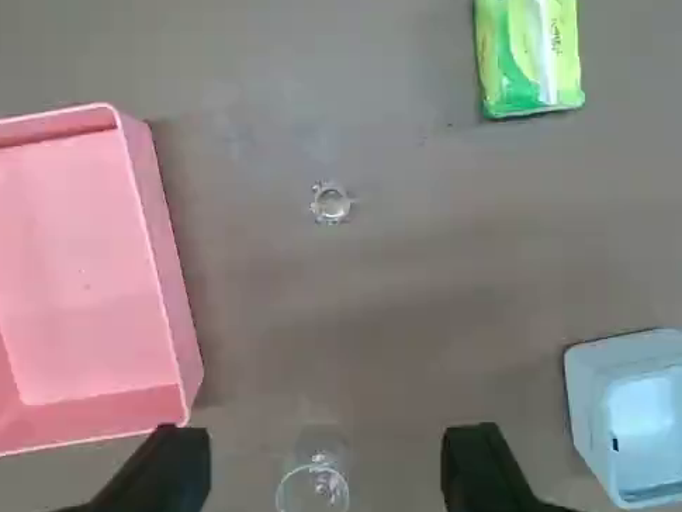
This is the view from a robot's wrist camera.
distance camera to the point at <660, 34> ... 22.5 inches.
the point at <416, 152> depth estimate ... 23.6 inches.
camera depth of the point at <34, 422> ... 24.0 inches.
